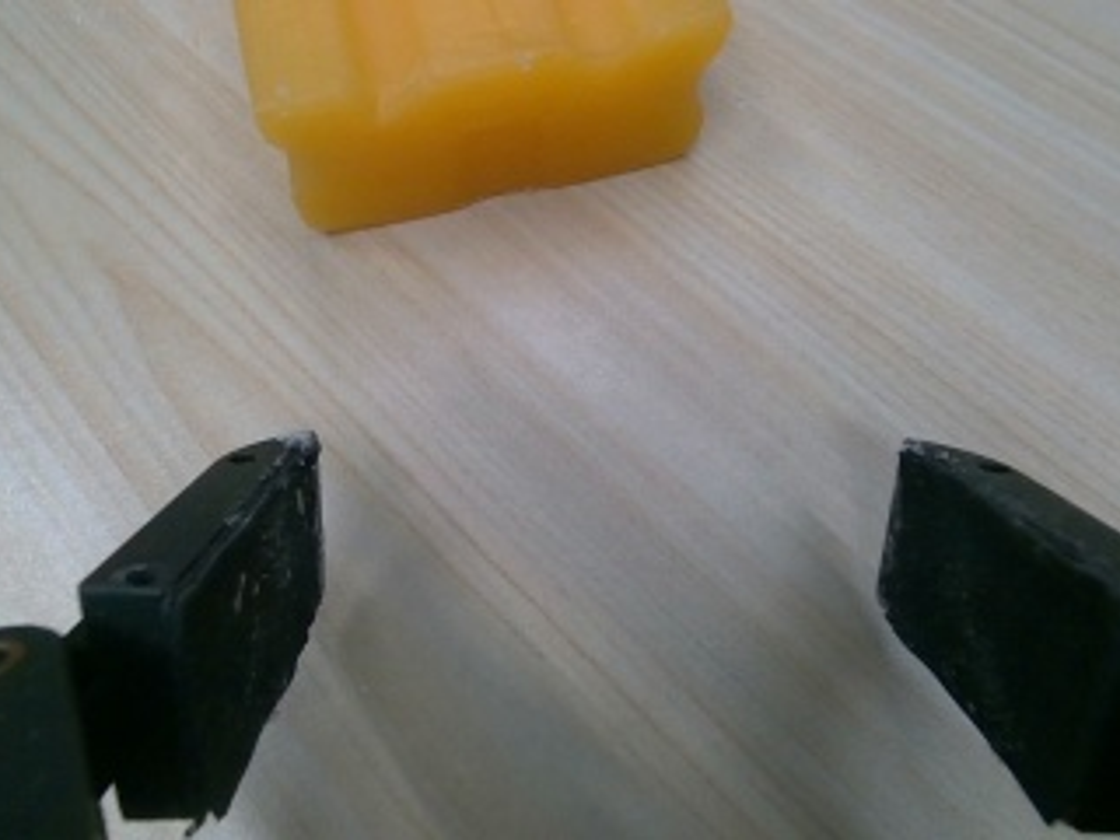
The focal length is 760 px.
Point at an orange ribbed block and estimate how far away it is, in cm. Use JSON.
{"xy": [439, 103], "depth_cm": 11.1}
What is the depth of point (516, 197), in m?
0.136
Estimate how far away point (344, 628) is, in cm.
11.0
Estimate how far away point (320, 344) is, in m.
0.126
